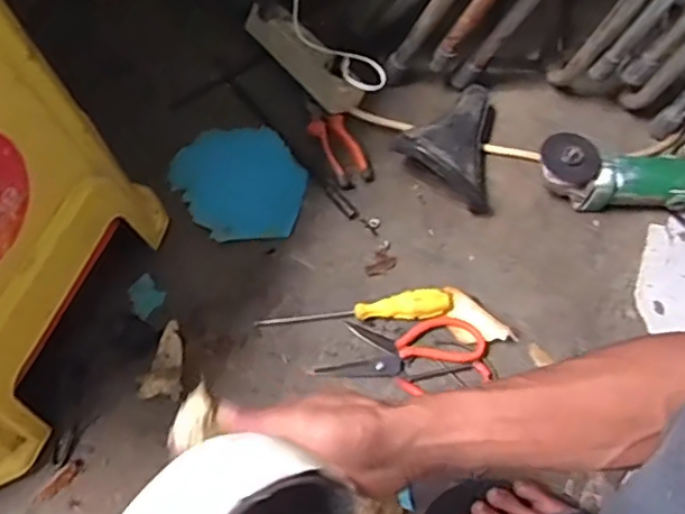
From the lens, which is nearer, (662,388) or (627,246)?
(662,388)

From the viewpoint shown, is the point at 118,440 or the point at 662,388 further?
the point at 118,440

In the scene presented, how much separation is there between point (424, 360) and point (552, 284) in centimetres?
19.9

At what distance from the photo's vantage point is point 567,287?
0.775 meters

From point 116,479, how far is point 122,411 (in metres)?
0.069

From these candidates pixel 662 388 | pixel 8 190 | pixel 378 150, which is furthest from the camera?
pixel 378 150

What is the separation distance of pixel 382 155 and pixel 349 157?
0.147 ft

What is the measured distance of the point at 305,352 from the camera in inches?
27.83

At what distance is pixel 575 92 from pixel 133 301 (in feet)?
2.190

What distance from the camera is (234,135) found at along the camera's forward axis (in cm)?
81.4

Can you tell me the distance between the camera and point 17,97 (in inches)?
19.47

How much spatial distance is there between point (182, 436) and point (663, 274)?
2.040 ft

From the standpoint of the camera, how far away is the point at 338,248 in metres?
0.767

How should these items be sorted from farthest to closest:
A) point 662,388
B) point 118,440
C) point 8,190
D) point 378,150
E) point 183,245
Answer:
point 378,150
point 183,245
point 118,440
point 8,190
point 662,388

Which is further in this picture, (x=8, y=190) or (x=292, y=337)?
(x=292, y=337)

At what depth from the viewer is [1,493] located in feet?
2.041

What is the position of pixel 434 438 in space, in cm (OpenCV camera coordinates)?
(6.1, 11.9, 41.4)

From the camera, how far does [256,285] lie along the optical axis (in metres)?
0.739

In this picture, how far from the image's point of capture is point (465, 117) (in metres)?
0.810

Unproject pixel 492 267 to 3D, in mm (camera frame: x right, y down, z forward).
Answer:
(184, 13, 769)

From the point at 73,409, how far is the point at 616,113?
800mm

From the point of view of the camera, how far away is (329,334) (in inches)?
28.22

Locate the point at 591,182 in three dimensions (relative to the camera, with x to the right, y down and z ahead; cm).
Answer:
(30.2, -9.1, 76.5)
